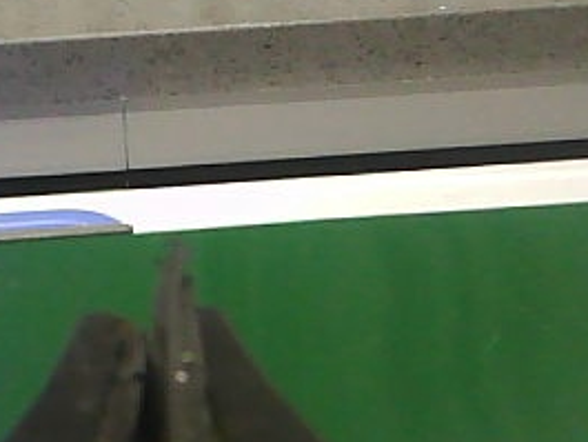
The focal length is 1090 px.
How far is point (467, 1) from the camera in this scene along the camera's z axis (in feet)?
2.02

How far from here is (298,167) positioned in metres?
0.64

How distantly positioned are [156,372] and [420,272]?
320mm

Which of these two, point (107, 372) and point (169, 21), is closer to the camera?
point (107, 372)

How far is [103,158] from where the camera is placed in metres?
0.62

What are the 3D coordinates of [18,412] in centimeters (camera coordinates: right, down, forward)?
(-8.7, 6.1, 34.4)

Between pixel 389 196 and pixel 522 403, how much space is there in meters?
0.27

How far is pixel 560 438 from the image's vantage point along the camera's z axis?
0.34 meters

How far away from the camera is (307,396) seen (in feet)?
1.16

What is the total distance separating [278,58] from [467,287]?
23.4 centimetres

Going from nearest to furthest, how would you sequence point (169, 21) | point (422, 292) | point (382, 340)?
point (382, 340) → point (422, 292) → point (169, 21)

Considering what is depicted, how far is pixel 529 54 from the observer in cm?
62.0

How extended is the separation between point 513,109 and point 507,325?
0.28 metres

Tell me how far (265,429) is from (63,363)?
2.2 centimetres

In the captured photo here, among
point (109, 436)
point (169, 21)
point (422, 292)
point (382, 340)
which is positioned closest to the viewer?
point (109, 436)

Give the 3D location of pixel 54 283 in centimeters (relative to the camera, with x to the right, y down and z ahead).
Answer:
(-9.1, 2.4, 40.9)

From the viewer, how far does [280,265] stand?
0.42 metres

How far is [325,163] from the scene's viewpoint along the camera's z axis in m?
0.64

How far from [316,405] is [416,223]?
0.12 meters

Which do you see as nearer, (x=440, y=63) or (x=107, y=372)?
(x=107, y=372)

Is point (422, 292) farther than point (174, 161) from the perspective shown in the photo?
No

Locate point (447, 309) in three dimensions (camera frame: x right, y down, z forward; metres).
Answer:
(0.053, 0.031, 0.396)

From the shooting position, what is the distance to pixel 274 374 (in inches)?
14.30
